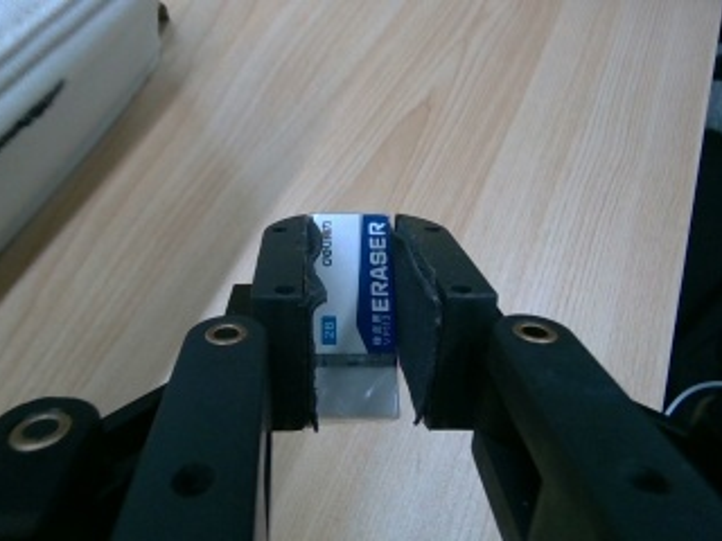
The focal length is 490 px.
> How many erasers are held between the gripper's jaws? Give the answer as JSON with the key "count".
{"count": 1}
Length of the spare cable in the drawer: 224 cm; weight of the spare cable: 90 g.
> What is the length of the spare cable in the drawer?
224 cm
> What's the distance from my viewpoint to the eraser located at (357, 309)? In centimetres, please.
11 centimetres
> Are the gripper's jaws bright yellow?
No, the gripper's jaws are black.
> The spot at (348, 341) or the spot at (522, 116): which one is farther away from the camera?
the spot at (522, 116)
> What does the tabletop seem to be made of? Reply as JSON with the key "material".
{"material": "wood"}
